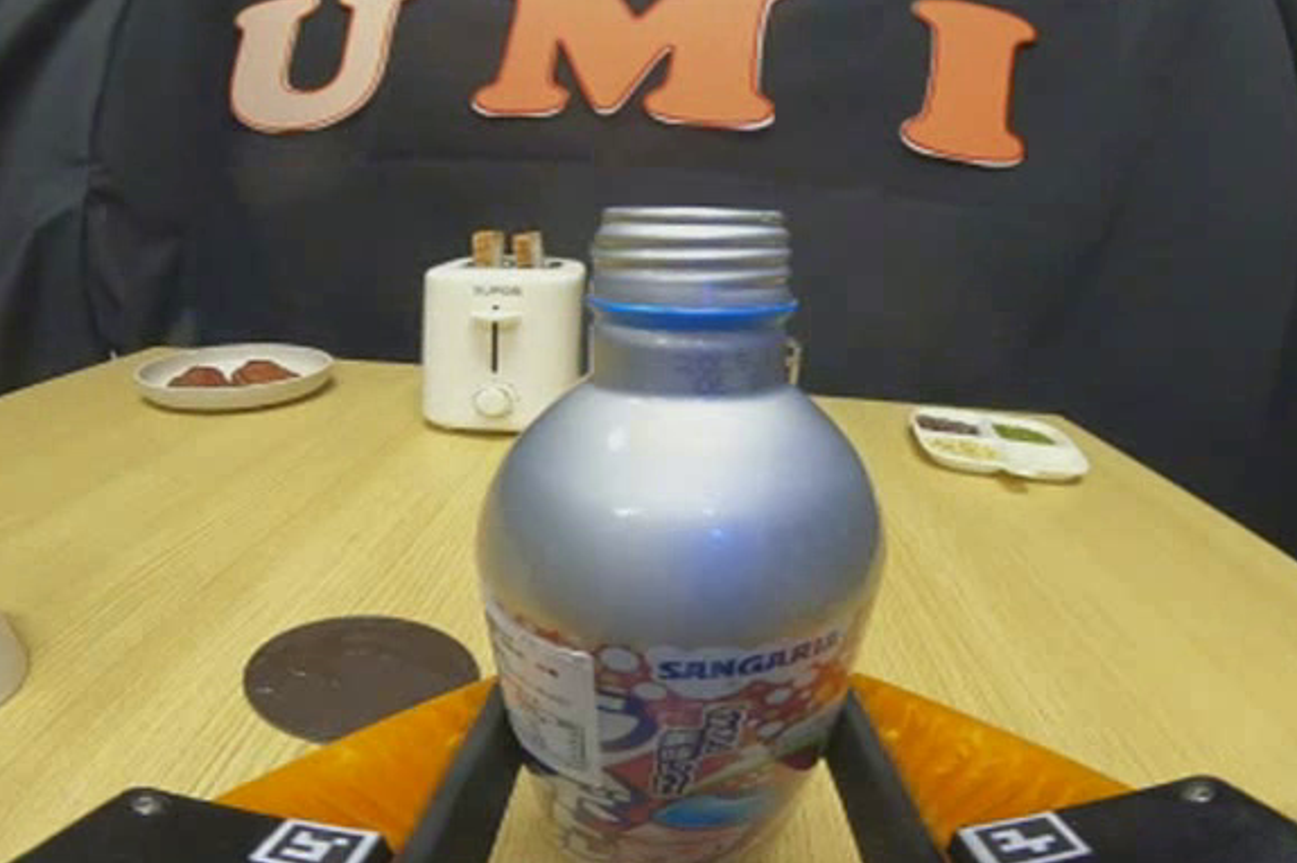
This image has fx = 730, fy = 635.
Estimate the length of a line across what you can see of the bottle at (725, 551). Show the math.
Actual size ≈ 6.3 cm
Edge pixels: (480, 551), (880, 551)
Apparent size = 880 - 480 = 400 px
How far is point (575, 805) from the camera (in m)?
0.13
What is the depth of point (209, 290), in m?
0.93
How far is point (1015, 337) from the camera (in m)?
0.84
